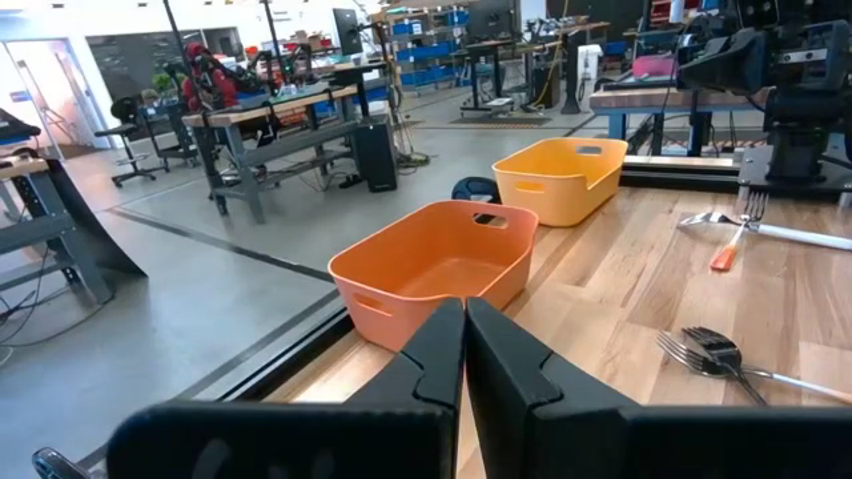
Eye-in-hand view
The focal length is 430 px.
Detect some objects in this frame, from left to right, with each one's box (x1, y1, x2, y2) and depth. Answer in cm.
orange plastic basket: [329, 201, 538, 351]; 48.1 cm
black monitor: [333, 8, 363, 56]; 436.8 cm
black computer tower: [353, 114, 397, 193]; 358.1 cm
blue storage bin: [401, 71, 433, 86]; 569.7 cm
blue storage bin: [431, 65, 455, 81]; 572.5 cm
orange plastic basket: [493, 138, 627, 226]; 56.7 cm
black computer tower: [532, 63, 560, 109]; 533.5 cm
silver fork: [658, 331, 852, 404]; 33.7 cm
orange handled fork: [710, 192, 768, 273]; 57.8 cm

